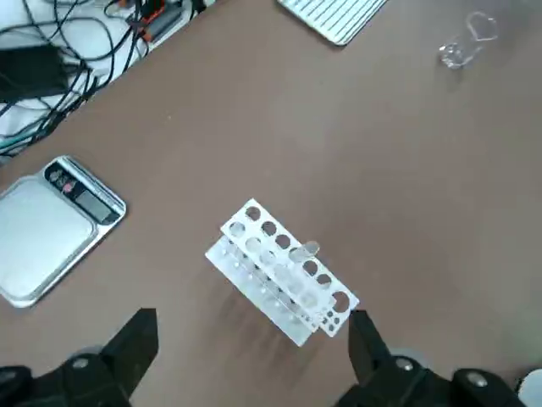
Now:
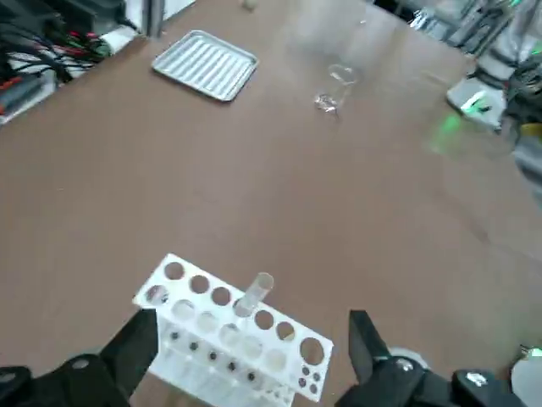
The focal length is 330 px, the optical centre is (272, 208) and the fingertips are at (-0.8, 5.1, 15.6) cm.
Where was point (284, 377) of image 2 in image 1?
[313, 313]
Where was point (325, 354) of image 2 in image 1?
[349, 307]
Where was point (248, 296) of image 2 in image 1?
[302, 249]
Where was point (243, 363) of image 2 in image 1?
[286, 293]
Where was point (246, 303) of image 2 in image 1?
[300, 253]
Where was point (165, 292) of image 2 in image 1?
[243, 228]
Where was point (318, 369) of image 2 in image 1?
[340, 316]
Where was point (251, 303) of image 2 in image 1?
[303, 254]
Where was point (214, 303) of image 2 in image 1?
[277, 245]
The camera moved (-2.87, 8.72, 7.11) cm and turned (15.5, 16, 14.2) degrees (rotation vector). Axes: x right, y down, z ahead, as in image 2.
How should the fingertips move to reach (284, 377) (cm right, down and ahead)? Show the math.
In image 1: (313, 313)
Lens distortion: small
With the camera's turn undone = (313, 313) rotated by (-15.5, -16, -14.2) degrees = (260, 418)
Disparity in y = 418 - 377 = 41 px
Pixels from centre = 418 - 208 = 210 px
Depth = (focal length * move down - pixels from centre * move ahead) / disparity = (330 * 8.72 - 210 * 7.11) / 41 = (2877.6 - 1493.1) / 41 = 1384.5 / 41 = 33.8 cm
Right of the camera ≈ 1.3 cm
Down from the camera ≈ 17.5 cm
Offset = (right, down, depth) - fingertips = (1.3, 17.5, 33.8) - (-0.8, 5.1, 15.6) = (2.1, 12.4, 18.2) cm
Between the fingers? no
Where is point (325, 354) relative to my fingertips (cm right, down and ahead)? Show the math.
In image 1: (349, 307)
Lens distortion: small
With the camera's turn undone = (349, 307) rotated by (-15.5, -16, -14.2) degrees = (295, 396)
Disparity in y = 396 - 354 = 42 px
Pixels from centre = 396 - 208 = 188 px
Depth = (focal length * move down - pixels from centre * move ahead) / disparity = (330 * 8.72 - 188 * 7.11) / 42 = (2877.6 - 1336.68) / 42 = 1540.92 / 42 = 36.7 cm
Right of the camera ≈ 5.9 cm
Down from the camera ≈ 16.4 cm
Offset = (right, down, depth) - fingertips = (5.9, 16.4, 36.7) - (-0.8, 5.1, 15.6) = (6.7, 11.3, 21.1) cm
Between the fingers? no
